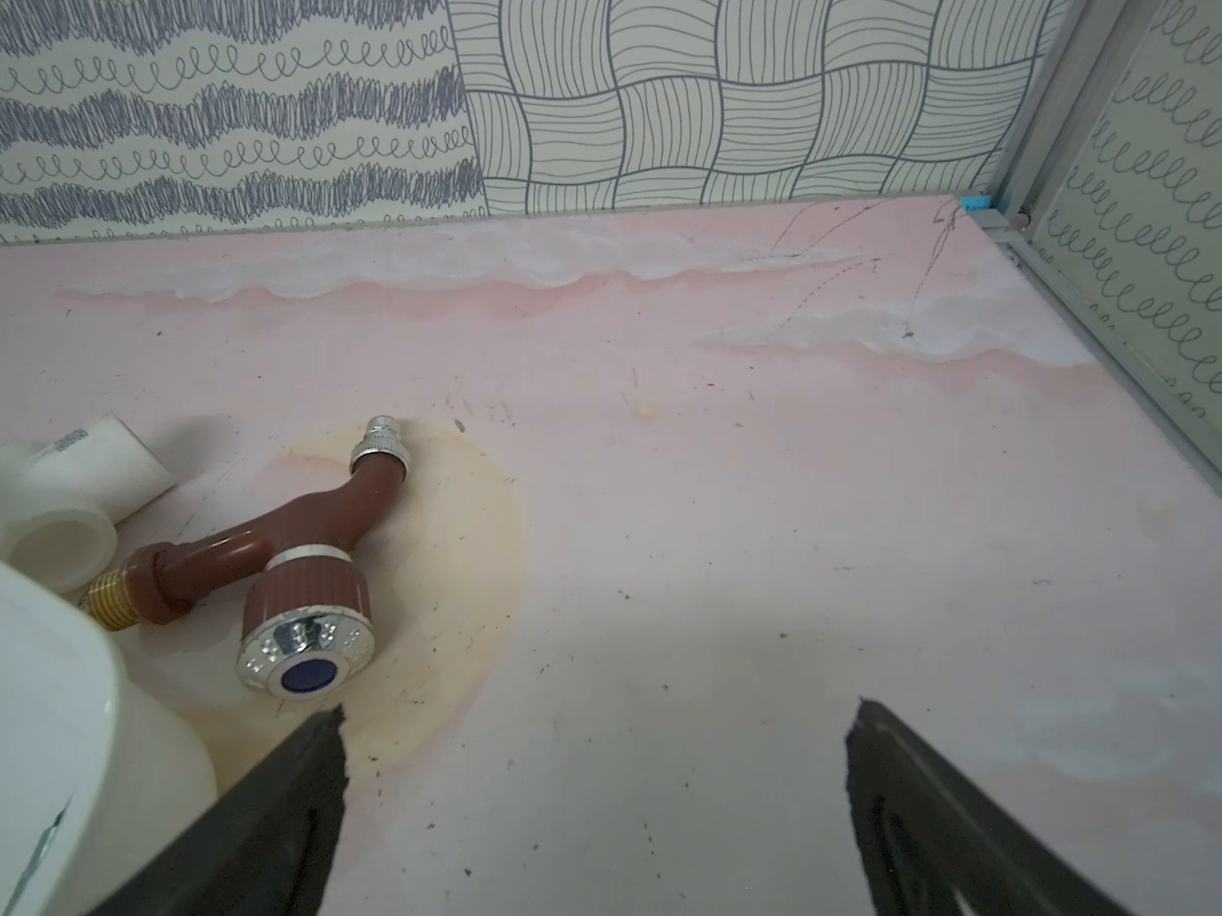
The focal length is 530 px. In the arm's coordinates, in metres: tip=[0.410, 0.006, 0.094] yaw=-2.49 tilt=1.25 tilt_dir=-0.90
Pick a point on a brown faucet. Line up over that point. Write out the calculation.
Brown faucet: at (309, 640)
Where the gripper would land: (607, 833)
Offset right in the picture ≈ -0.086 m
Offset up in the picture ≈ 0.038 m
Picture right, in the arm's axes = (cos(yaw), sin(yaw)) = (cos(-2.49), sin(-2.49)) = (-0.795, -0.606)
Picture up, in the arm's axes = (-sin(yaw), cos(yaw)) = (0.606, -0.795)
Move = offset right * picture right + offset up * picture up = -0.086 * (-0.795, -0.606) + 0.038 * (0.606, -0.795) = (0.091, 0.022) m
Goal = tip + move = (0.410, 0.006) + (0.091, 0.022) = (0.501, 0.028) m
Length of the move = sqrt(0.091^2 + 0.022^2) = 0.094 m
Lined up before the move (within 0.02 m)? 0.094 >= 0.02, so no
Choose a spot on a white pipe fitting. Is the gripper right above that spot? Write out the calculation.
White pipe fitting: at (51, 498)
Where the gripper would land: (607, 833)
Offset right in the picture ≈ -0.204 m
Offset up in the picture ≈ 0.090 m
Picture right, in the arm's axes = (cos(yaw), sin(yaw)) = (cos(-2.49), sin(-2.49)) = (-0.795, -0.606)
Picture up, in the arm's axes = (-sin(yaw), cos(yaw)) = (0.606, -0.795)
Move = offset right * picture right + offset up * picture up = -0.204 * (-0.795, -0.606) + 0.090 * (0.606, -0.795) = (0.217, 0.052) m
Goal = tip + move = (0.410, 0.006) + (0.217, 0.052) = (0.627, 0.058) m
Length of the move = sqrt(0.217^2 + 0.052^2) = 0.223 m
Lined up (within 0.02 m)? 0.223 >= 0.02, so no
